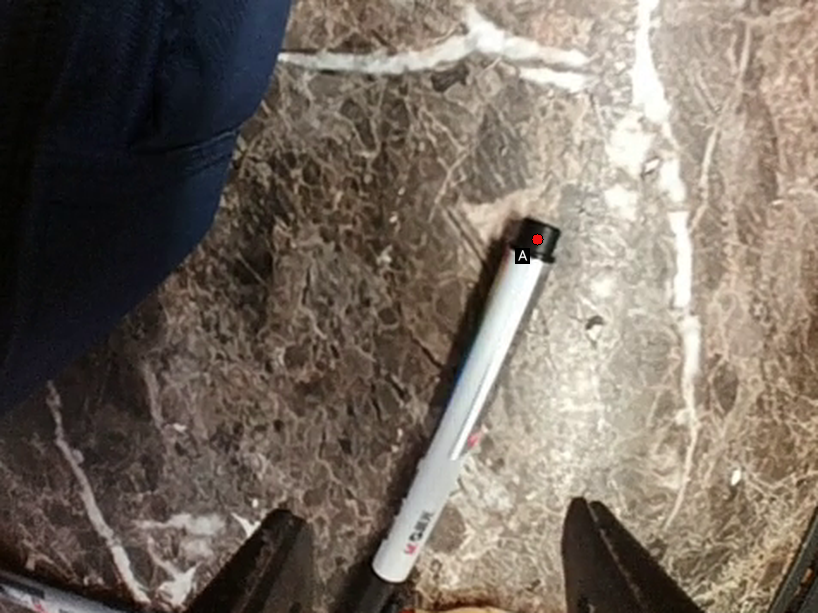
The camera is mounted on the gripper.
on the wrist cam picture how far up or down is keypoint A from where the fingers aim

up: 3.3 cm

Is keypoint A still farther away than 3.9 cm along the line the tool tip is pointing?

yes

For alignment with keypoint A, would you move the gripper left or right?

right

